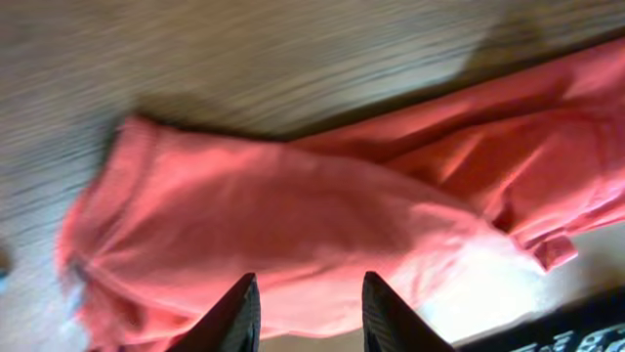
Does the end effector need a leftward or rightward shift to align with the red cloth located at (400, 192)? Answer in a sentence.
Horizontally, the red cloth located at (400, 192) is offset from the gripper to the right.
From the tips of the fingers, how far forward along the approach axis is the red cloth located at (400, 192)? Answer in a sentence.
Only counting the approach direction, the red cloth located at (400, 192) is forward of the fingertip plane by 6.5 cm.
